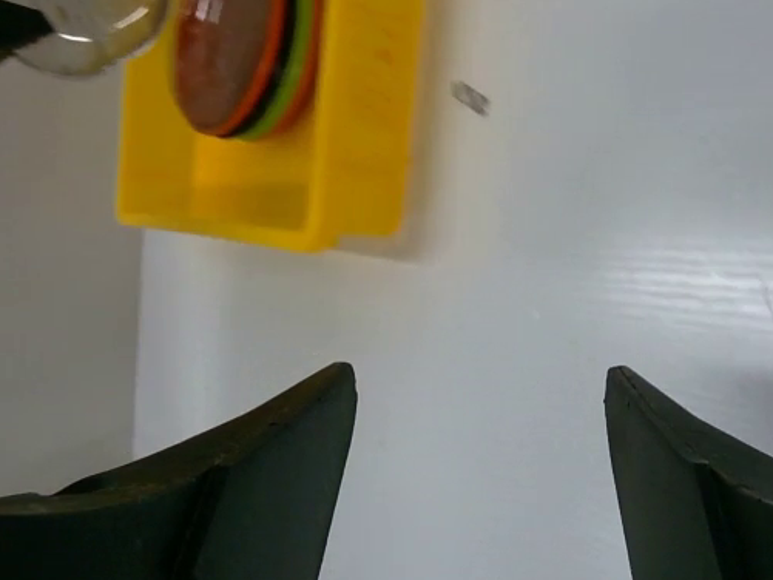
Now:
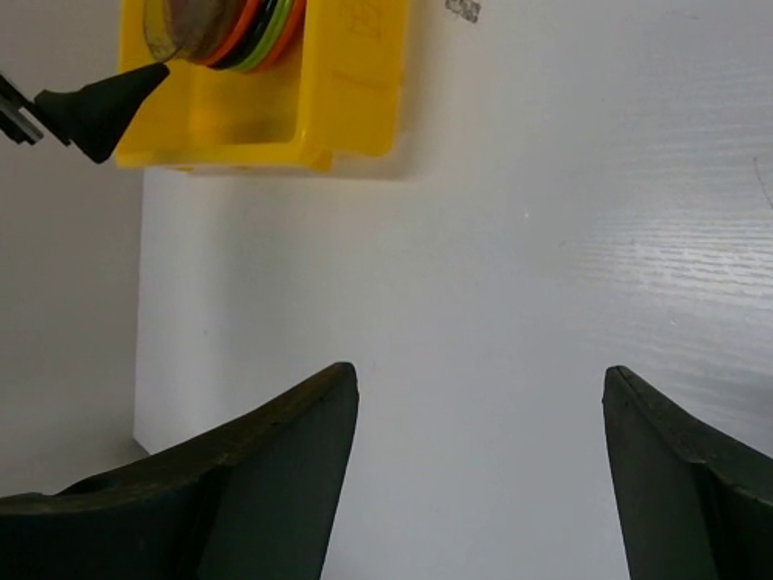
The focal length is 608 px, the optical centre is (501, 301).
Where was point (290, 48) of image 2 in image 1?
[299, 117]
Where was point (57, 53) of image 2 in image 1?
[63, 102]
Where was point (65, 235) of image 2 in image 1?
[66, 281]
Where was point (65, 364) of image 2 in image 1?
[62, 410]
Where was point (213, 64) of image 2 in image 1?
[223, 134]
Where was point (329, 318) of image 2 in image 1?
hidden
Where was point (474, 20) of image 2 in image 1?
[482, 113]
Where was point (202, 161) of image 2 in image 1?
[209, 229]
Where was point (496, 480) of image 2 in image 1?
[501, 569]
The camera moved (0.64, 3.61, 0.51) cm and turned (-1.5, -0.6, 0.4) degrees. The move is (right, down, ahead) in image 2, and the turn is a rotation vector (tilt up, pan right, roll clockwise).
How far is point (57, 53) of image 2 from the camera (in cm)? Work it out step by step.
Match in image 1: (63, 102)
Lens distortion: small
Corrected for the turn = (63, 102) rotated by (1.5, 0.6, -0.4) degrees = (67, 89)
Disparity in y = 89 − 53 = 36 px
Pixels from centre = 89 − 301 = -212 px
Depth = (focal length × move down − pixels from centre × move ahead) ÷ disparity = (608 × 3.61 − (-212) × 0.51) ÷ 36 = (2194.88 − (-108.12)) ÷ 36 = 2303 ÷ 36 = 64.0 cm
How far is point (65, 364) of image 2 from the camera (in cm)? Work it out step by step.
Match in image 1: (62, 410)
Lens distortion: small
Corrected for the turn = (62, 410) rotated by (1.5, 0.6, -0.4) degrees = (74, 396)
Disparity in y = 396 − 364 = 32 px
Pixels from centre = 396 − 301 = 95 px
Depth = (focal length × move down − pixels from centre × move ahead) ÷ disparity = (608 × 3.61 − 95 × 0.51) ÷ 32 = (2194.88 − 48.45) ÷ 32 = 2146.43 ÷ 32 = 67.1 cm
